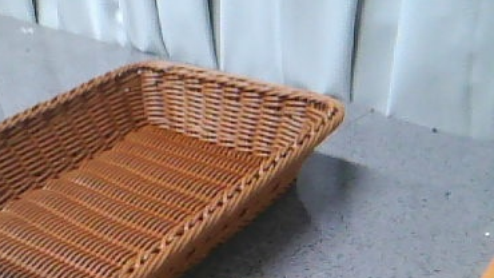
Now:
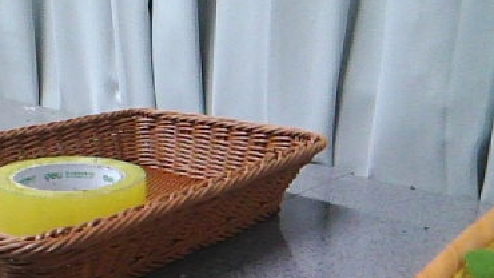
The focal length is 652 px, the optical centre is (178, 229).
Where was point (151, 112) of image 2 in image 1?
[157, 67]
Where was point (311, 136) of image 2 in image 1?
[328, 106]
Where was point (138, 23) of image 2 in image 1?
out of view
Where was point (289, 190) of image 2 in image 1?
hidden
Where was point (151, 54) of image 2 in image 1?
out of view
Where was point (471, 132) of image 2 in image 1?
out of view
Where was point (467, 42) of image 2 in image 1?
out of view
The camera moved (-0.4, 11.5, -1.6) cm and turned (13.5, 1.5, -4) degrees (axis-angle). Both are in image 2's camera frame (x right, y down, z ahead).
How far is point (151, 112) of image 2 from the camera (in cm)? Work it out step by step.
In image 1: (157, 67)
Lens distortion: small
Without the rotation = (157, 67) rotated by (-13.5, -1.5, 4) degrees = (146, 222)
Shift in y = 222 - 112 = 110 px
Pixels from centre = 222 - 229 = -7 px
Depth = (focal length * move down - pixels from centre * move ahead) / shift = (652 * 11.5 - (-7) * (-1.6)) / 110 = (7498 - 11.2) / 110 = 7486.8 / 110 = 68.1 cm
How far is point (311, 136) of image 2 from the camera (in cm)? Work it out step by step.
In image 1: (328, 106)
Lens distortion: small
Without the rotation = (328, 106) rotated by (-13.5, -1.5, 4) degrees = (311, 271)
Shift in y = 271 - 136 = 135 px
Pixels from centre = 271 - 229 = 42 px
Depth = (focal length * move down - pixels from centre * move ahead) / shift = (652 * 11.5 - 42 * (-1.6)) / 135 = (7498 - (-67.2)) / 135 = 7565.2 / 135 = 56.0 cm
